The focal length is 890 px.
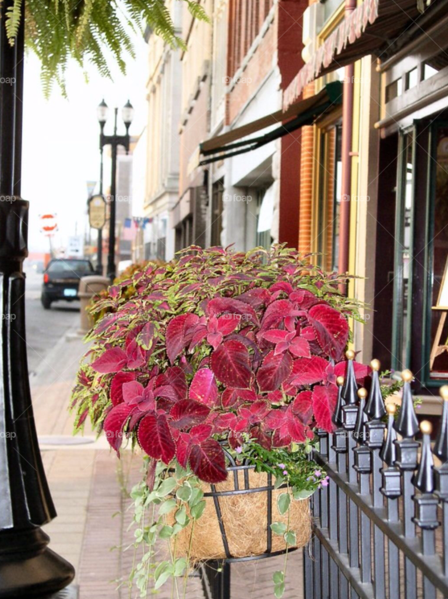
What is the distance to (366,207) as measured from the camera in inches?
367

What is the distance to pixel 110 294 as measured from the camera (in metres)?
3.32

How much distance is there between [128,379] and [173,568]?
22.0 inches

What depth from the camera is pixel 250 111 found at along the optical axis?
1671cm

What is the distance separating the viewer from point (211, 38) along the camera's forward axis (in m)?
24.5

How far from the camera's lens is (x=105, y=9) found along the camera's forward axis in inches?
126

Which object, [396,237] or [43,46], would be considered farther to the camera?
[396,237]

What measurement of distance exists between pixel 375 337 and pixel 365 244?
96cm

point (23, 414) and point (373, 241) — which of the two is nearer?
point (23, 414)

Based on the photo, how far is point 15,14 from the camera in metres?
2.89

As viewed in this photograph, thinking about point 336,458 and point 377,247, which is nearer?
point 336,458

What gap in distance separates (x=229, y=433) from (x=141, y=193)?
206 feet

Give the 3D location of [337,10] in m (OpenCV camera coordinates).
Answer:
(1.37, -3.48, 10.67)

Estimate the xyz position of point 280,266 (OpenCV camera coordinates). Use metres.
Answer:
(0.19, -0.11, 3.04)

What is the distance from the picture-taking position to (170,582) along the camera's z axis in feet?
17.0

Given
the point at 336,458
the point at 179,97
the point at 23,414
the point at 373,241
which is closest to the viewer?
the point at 336,458

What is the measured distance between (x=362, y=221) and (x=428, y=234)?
1.55 meters

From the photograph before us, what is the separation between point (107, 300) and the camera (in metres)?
3.16

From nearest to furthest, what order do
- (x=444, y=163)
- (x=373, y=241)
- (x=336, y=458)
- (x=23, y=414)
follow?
1. (x=336, y=458)
2. (x=23, y=414)
3. (x=444, y=163)
4. (x=373, y=241)

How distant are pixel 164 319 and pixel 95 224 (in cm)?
2504

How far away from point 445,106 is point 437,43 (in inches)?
21.6

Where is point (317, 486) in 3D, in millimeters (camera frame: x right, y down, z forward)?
(270, 537, 2575)

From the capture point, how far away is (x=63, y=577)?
3.05m
